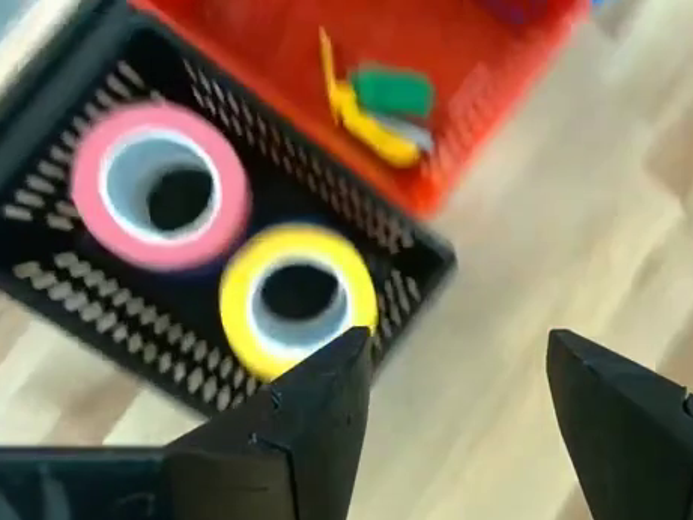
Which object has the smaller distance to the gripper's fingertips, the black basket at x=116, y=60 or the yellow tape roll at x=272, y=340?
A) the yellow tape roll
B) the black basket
A

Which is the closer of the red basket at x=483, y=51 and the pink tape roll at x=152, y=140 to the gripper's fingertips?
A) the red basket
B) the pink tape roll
B

